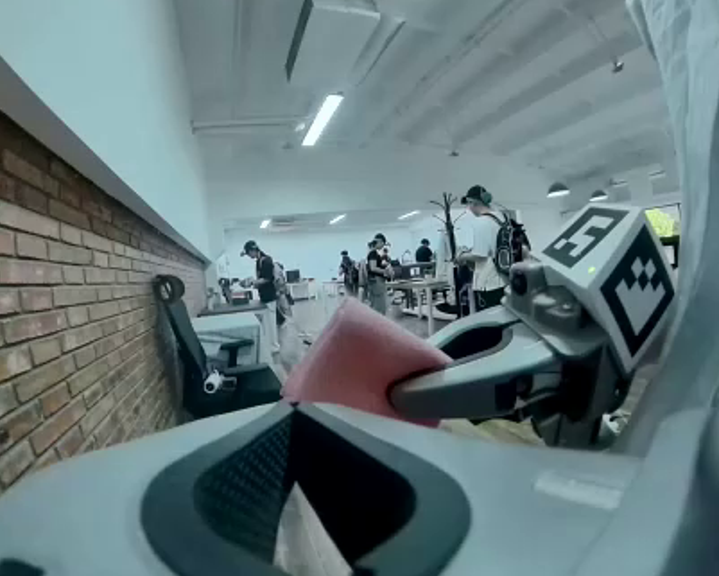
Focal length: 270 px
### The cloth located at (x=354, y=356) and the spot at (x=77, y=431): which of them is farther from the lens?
the spot at (x=77, y=431)

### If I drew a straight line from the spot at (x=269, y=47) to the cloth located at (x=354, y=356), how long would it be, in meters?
about 3.008 meters

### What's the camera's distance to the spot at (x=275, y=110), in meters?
about 2.872 meters

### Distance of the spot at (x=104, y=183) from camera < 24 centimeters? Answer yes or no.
no

